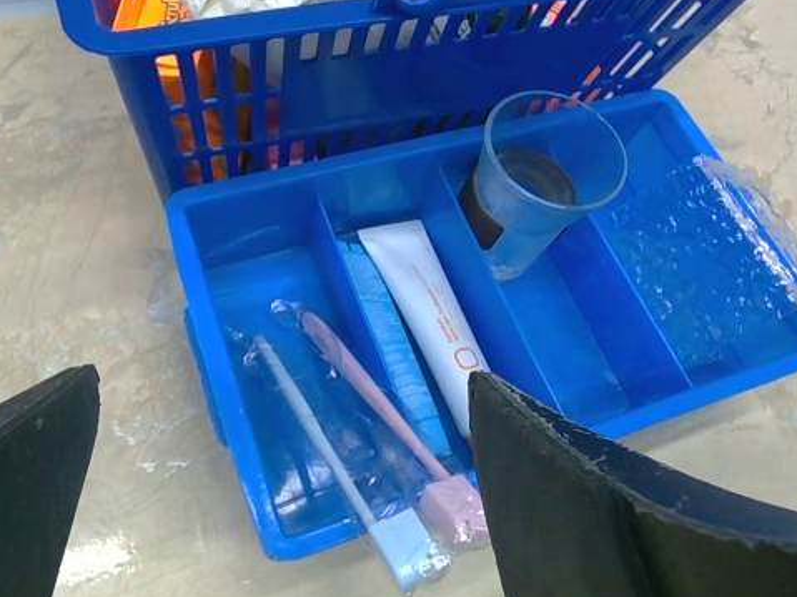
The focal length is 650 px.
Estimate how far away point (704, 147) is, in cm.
41.7
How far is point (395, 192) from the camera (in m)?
0.41
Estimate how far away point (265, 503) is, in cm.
28.9
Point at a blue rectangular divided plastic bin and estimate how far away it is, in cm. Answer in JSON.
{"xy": [574, 331], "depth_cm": 43.5}
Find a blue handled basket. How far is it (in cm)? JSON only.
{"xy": [381, 69], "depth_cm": 33.1}
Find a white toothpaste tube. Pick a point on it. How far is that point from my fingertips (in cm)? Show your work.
Where the fingertips would meet: pixel (280, 385), depth ≈ 14.8 cm
White toothpaste tube: pixel (400, 248), depth ≈ 43.4 cm
Ahead = object depth − fingertip depth = 43.4 − 14.8 = 28.6 cm
Right of the fingertips ≈ 6.4 cm
Down from the fingertips ≈ -4.4 cm
Straight-line distance = √(ahead² + right² + down²) = √(28.6² + 6.4² + (-4.4)²) = 29.6 cm
